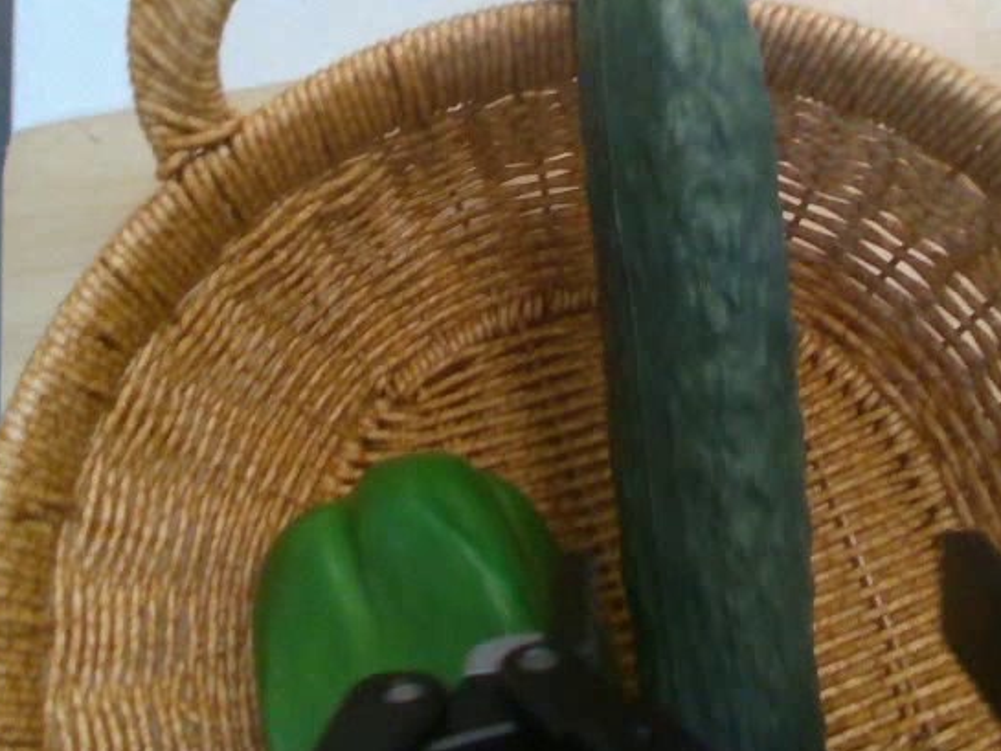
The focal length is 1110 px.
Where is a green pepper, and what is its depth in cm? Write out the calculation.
Pixel: (397, 577)
Endpoints: (257, 676), (531, 505)
Span in the image = √((531 − 257)² + (676 − 505)²) = 323 px
Real span ≈ 6.8 cm
Depth = focal length × real span / span in the image = 1110 × 6.8 / 323 = 23.4 cm
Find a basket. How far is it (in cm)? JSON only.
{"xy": [252, 338], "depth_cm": 27.3}
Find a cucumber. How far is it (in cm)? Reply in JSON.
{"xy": [693, 338], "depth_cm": 17.0}
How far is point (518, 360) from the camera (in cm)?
29.5
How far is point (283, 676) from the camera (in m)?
0.227
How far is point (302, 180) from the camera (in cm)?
25.7
